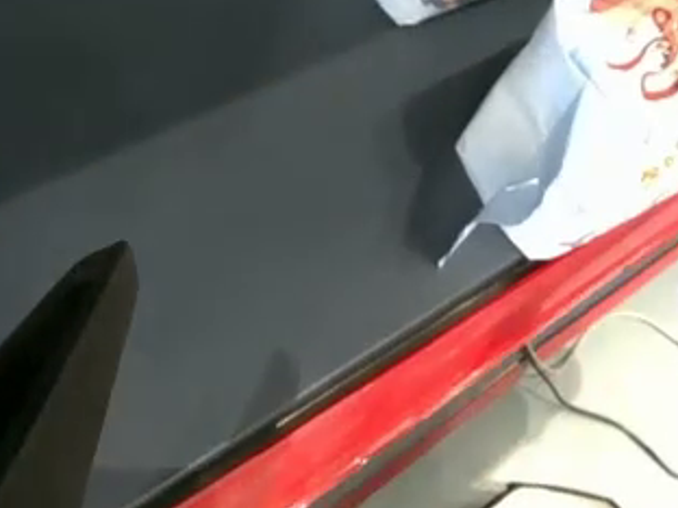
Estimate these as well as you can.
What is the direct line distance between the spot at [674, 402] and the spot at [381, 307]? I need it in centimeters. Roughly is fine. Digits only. 125
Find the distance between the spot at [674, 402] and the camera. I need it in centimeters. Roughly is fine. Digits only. 137
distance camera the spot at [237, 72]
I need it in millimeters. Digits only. 360
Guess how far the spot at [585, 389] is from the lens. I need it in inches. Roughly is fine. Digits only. 53
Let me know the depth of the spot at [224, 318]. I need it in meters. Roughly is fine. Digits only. 0.31
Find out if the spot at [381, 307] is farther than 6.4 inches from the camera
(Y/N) Y
